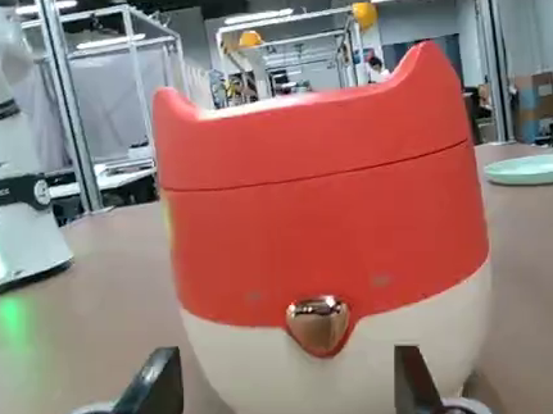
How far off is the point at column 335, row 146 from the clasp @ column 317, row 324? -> ~7.3 centimeters
